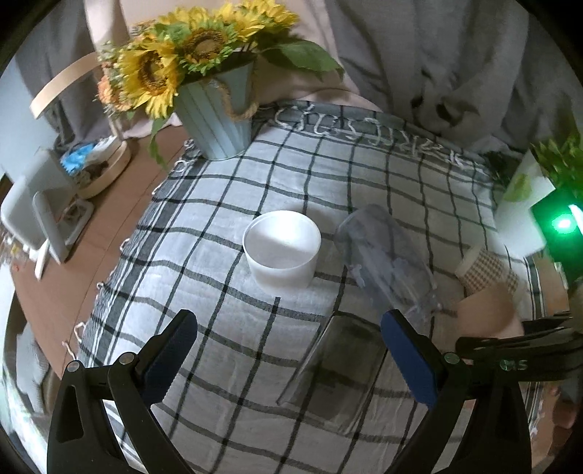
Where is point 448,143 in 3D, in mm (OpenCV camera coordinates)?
(304, -198, 313)

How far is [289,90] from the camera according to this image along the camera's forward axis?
35.0 cm

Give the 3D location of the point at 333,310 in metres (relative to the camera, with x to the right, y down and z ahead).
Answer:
(0.046, 0.065, 0.223)

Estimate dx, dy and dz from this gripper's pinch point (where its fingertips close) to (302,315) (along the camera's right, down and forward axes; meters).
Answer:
(0.014, 0.034, 0.092)

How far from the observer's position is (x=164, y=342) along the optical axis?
0.244ft

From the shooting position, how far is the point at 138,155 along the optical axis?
0.407 m

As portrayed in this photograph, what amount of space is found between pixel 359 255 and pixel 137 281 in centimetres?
26.9

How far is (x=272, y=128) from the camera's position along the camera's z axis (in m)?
0.392

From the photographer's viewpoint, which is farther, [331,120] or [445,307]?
[331,120]

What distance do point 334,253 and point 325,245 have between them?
0.015 metres

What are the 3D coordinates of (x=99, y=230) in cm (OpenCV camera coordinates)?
(-34.7, -3.1, 30.1)

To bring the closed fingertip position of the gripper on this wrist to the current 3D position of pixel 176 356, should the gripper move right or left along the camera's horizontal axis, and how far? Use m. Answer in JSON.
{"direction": "left", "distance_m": 0.048}

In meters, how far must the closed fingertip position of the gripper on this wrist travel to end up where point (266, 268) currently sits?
0.054

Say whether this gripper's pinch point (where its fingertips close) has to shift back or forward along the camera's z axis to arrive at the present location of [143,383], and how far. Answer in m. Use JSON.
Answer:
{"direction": "back", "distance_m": 0.076}

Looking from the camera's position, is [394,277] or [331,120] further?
[331,120]

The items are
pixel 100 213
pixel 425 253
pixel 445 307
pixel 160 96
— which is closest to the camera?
pixel 160 96

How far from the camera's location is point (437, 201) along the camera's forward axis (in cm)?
29.3

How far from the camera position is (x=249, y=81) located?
24.6 cm

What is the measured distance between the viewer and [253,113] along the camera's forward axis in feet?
0.955

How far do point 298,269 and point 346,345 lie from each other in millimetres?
98

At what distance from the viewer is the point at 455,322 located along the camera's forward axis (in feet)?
0.664

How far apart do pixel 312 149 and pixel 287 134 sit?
0.066 meters

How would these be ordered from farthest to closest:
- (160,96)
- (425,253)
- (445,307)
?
(425,253)
(445,307)
(160,96)

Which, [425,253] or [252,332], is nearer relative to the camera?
[252,332]

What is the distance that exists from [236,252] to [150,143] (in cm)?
17.4

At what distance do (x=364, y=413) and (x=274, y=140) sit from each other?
42.2cm

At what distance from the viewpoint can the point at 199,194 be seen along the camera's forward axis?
1.026 ft
